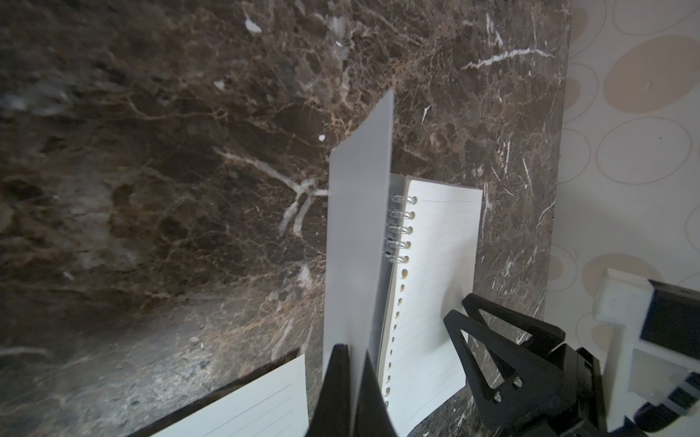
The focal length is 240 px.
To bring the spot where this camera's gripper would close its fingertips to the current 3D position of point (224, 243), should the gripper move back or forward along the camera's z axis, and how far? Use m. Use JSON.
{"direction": "forward", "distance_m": 0.020}

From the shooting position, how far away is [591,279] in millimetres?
490

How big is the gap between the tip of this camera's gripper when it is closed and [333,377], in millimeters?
21

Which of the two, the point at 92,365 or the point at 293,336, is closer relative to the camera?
the point at 92,365

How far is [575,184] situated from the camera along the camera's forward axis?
490 mm

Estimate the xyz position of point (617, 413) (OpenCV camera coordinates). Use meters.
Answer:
(0.179, 0.121, 0.161)

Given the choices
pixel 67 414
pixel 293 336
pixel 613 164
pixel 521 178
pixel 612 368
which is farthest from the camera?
pixel 613 164

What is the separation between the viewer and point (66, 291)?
0.282ft

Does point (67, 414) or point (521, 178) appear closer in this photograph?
point (67, 414)

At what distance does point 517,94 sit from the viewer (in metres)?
0.30

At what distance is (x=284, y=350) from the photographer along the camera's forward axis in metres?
0.14

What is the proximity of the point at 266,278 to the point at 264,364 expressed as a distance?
0.150ft

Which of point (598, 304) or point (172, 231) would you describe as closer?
point (172, 231)

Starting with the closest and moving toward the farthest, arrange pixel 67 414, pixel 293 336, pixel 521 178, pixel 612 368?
1. pixel 67 414
2. pixel 293 336
3. pixel 612 368
4. pixel 521 178

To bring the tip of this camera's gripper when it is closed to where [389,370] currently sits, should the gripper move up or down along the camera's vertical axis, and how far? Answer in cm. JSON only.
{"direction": "down", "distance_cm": 5.8}

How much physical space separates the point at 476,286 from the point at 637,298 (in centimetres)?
14.5

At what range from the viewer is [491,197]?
0.946 ft

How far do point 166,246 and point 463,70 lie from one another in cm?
25.9

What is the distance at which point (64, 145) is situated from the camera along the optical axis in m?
0.08

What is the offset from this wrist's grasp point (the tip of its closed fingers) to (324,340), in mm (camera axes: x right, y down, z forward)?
(-15, 23, 62)

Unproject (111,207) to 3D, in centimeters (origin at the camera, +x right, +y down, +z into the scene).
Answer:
(-8.8, -0.4, 9.1)

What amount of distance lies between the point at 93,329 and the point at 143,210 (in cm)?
4.4

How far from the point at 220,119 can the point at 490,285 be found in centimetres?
33.7

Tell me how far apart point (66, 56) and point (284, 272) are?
0.367 feet

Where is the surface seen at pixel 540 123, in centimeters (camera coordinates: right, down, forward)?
(29.1, -13.3, 36.7)

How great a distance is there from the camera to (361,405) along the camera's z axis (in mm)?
65

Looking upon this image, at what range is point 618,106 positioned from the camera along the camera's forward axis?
432mm
